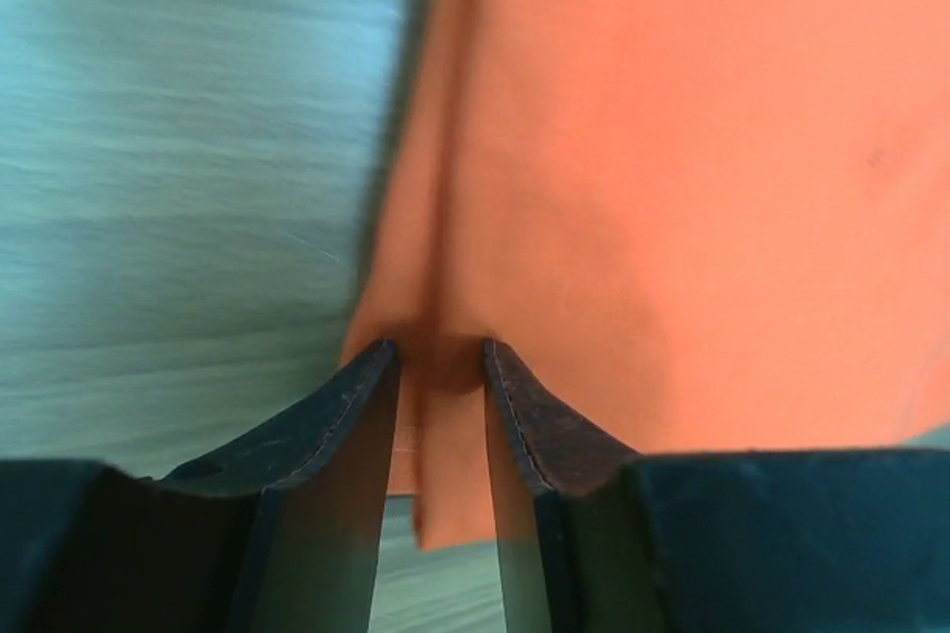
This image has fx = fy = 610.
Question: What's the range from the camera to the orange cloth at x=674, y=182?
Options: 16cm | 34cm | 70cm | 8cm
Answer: 16cm

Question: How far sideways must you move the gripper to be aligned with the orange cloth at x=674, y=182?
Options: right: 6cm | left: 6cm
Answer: right: 6cm

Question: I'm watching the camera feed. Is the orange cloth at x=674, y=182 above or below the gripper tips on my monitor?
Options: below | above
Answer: above

